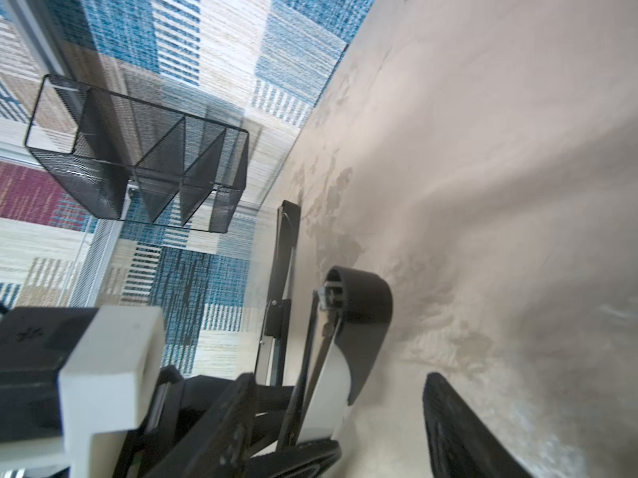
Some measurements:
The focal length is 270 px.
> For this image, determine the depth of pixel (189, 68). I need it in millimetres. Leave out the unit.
471
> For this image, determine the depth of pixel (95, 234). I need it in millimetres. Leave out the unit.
754
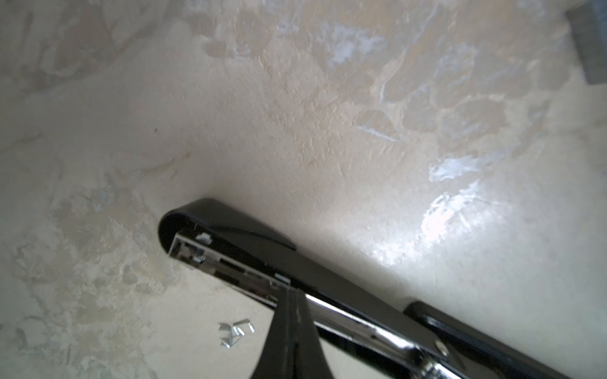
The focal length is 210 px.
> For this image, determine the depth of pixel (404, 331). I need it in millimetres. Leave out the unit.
101
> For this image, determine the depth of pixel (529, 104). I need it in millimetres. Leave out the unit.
90
